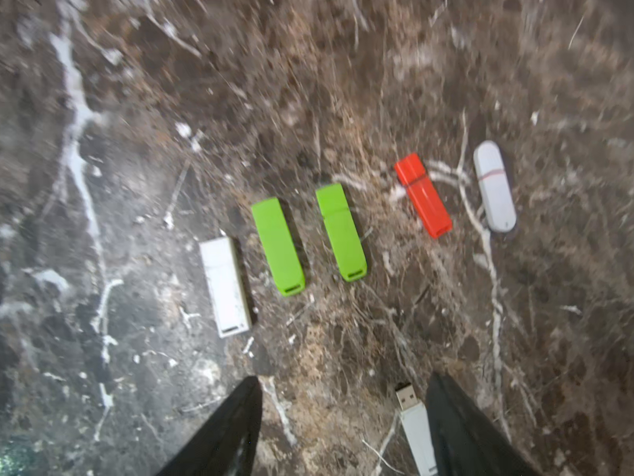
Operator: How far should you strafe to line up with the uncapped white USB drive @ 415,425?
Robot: 4.3 cm right
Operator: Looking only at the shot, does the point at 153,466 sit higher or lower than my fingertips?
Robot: lower
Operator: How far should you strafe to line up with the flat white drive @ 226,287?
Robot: 7.6 cm left
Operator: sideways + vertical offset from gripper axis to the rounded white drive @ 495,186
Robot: 10.4 cm right, 3.3 cm up
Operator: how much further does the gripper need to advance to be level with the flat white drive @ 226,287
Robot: approx. 7.1 cm
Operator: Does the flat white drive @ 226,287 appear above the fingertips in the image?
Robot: yes
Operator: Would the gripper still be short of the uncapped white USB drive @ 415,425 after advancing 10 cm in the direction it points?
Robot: no
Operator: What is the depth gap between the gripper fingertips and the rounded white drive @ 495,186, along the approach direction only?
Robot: approx. 12.1 cm
